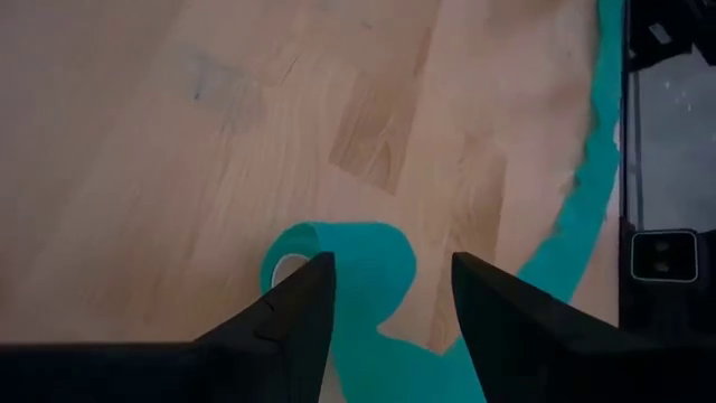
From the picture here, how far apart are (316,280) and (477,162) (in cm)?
18.4

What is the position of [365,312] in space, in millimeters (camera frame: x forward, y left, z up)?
(174, -2, -52)

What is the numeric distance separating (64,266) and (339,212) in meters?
0.107

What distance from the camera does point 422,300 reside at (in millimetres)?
195

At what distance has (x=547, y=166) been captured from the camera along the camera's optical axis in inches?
11.03

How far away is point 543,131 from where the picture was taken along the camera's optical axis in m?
0.286

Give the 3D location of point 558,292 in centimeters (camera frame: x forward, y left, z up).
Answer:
(25.5, -14.1, -6.2)

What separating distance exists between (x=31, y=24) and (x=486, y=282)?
17.0cm

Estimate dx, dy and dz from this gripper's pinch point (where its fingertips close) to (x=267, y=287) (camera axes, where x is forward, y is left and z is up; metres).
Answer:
(0.042, 0.049, -0.015)

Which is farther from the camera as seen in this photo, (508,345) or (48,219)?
(48,219)

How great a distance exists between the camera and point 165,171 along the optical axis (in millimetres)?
139

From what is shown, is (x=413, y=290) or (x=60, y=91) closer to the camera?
(x=60, y=91)

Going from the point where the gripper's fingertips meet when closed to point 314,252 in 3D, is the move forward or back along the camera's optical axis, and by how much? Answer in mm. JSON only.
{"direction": "forward", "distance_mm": 56}

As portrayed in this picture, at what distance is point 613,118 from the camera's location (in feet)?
1.138

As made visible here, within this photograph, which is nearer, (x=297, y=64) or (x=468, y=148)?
(x=297, y=64)

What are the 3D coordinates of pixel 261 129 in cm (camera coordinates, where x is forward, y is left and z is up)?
(16.3, 4.5, 3.4)

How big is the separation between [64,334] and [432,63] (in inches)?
8.92

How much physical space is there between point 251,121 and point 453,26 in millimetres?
169

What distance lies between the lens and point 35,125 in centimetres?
12.1

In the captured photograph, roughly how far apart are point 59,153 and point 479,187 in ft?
0.696

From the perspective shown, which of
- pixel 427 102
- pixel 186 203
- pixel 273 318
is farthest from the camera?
pixel 427 102

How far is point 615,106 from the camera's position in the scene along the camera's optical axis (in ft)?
1.159

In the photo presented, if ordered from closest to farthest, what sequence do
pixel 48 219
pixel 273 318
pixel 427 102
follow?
pixel 273 318
pixel 48 219
pixel 427 102

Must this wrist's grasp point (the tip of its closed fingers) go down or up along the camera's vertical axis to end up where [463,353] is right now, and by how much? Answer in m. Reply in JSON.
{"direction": "down", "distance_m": 0.065}

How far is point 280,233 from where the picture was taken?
15.9cm

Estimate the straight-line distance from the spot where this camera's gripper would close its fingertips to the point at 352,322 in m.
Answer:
0.072

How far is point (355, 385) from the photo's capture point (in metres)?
0.165
